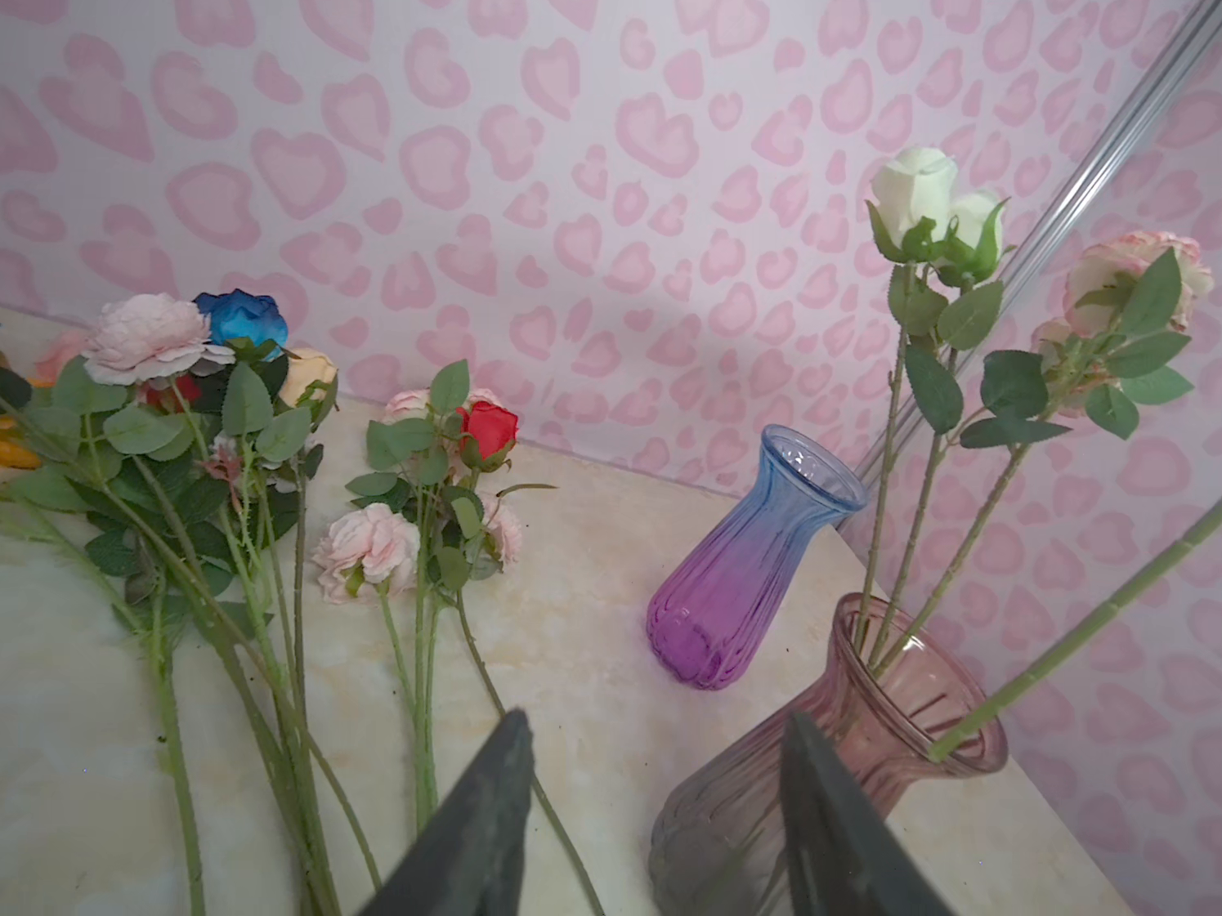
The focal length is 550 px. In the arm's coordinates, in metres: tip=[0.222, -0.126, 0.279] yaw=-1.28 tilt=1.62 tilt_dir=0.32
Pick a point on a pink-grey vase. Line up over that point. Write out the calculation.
Pink-grey vase: pixel (718, 864)
Where the gripper would land: below the picture
Offset right in the picture ≈ 0.161 m
Offset up in the picture ≈ 0.129 m
Picture right, in the arm's axes = (cos(yaw), sin(yaw)) = (cos(-1.28), sin(-1.28)) = (0.287, -0.958)
Picture up, in the arm's axes = (-sin(yaw), cos(yaw)) = (0.958, 0.287)
Move = offset right × picture right + offset up × picture up = 0.161 × (0.287, -0.958) + 0.129 × (0.958, 0.287) = (0.170, -0.117) m
Goal = tip + move = (0.222, -0.126) + (0.170, -0.117) = (0.392, -0.243) m
Length of the move = √(0.170² + (-0.117)²) = 0.206 m
Lined up to begin with (within 0.02 m)? 0.206 ≥ 0.02, so no
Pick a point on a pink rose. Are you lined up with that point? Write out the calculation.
Pink rose: pixel (374, 541)
Where the gripper would land: below the picture
Offset right in the picture ≈ -0.101 m
Offset up in the picture ≈ 0.266 m
Picture right, in the arm's axes = (cos(yaw), sin(yaw)) = (cos(-1.28), sin(-1.28)) = (0.287, -0.958)
Picture up, in the arm's axes = (-sin(yaw), cos(yaw)) = (0.958, 0.287)
Move = offset right × picture right + offset up × picture up = -0.101 × (0.287, -0.958) + 0.266 × (0.958, 0.287) = (0.226, 0.173) m
Goal = tip + move = (0.222, -0.126) + (0.226, 0.173) = (0.448, 0.047) m
Length of the move = √(0.226² + 0.173²) = 0.285 m
Lined up (within 0.02 m)? 0.285 ≥ 0.02, so no
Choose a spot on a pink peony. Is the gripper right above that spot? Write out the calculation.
Pink peony: pixel (151, 330)
Where the gripper would land: below the picture
Offset right in the picture ≈ -0.275 m
Offset up in the picture ≈ 0.282 m
Picture right, in the arm's axes = (cos(yaw), sin(yaw)) = (cos(-1.28), sin(-1.28)) = (0.287, -0.958)
Picture up, in the arm's axes = (-sin(yaw), cos(yaw)) = (0.958, 0.287)
Move = offset right × picture right + offset up × picture up = -0.275 × (0.287, -0.958) + 0.282 × (0.958, 0.287) = (0.191, 0.344) m
Goal = tip + move = (0.222, -0.126) + (0.191, 0.344) = (0.413, 0.218) m
Length of the move = √(0.191² + 0.344²) = 0.393 m
Lined up (within 0.02 m)? 0.393 ≥ 0.02, so no
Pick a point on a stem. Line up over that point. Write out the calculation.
Stem: pixel (472, 636)
Where the gripper would land: below the picture
Offset right in the picture ≈ -0.010 m
Offset up in the picture ≈ 0.268 m
Picture right, in the arm's axes = (cos(yaw), sin(yaw)) = (cos(-1.28), sin(-1.28)) = (0.287, -0.958)
Picture up, in the arm's axes = (-sin(yaw), cos(yaw)) = (0.958, 0.287)
Move = offset right × picture right + offset up × picture up = -0.010 × (0.287, -0.958) + 0.268 × (0.958, 0.287) = (0.254, 0.086) m
Goal = tip + move = (0.222, -0.126) + (0.254, 0.086) = (0.476, -0.040) m
Length of the move = √(0.254² + 0.086²) = 0.268 m
Lined up to begin with (within 0.02 m)? 0.268 ≥ 0.02, so no
